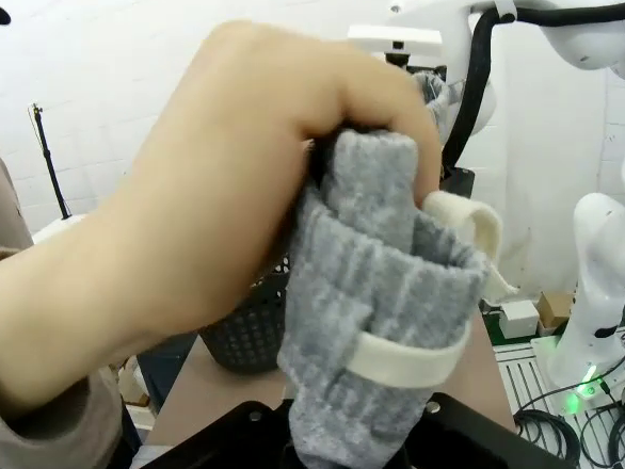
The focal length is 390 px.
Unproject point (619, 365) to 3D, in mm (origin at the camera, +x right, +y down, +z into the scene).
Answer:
(660, 280, 604)

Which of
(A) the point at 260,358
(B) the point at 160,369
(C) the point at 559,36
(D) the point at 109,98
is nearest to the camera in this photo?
(C) the point at 559,36

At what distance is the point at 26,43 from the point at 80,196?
1.008 m

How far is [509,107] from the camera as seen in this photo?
147.1cm

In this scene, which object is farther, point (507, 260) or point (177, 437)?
point (507, 260)

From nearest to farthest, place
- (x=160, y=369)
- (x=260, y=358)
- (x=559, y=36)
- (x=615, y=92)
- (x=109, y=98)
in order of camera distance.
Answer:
(x=559, y=36) → (x=260, y=358) → (x=160, y=369) → (x=615, y=92) → (x=109, y=98)

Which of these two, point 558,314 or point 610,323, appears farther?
point 558,314

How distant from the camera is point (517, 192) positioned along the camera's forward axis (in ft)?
5.365

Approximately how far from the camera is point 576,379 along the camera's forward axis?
629 mm

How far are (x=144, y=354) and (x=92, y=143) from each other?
1.298 m

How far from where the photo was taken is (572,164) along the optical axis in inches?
60.21

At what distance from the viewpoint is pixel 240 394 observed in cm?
62.2

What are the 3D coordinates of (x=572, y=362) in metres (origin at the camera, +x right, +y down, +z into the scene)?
(0.539, 0.265, 0.640)

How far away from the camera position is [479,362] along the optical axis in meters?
0.623

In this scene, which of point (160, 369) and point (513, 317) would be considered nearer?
point (160, 369)

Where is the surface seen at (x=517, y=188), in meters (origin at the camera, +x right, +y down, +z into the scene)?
(0.963, -0.215, 1.626)

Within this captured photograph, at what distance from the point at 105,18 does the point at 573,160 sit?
2396 mm

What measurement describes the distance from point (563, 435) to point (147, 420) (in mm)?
1634

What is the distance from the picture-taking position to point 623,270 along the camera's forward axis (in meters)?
0.479

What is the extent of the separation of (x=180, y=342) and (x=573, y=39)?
131.1cm

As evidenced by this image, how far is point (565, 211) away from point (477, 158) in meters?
0.571

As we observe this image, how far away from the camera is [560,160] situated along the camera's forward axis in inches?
60.29

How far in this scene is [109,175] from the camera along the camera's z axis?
6.238 ft
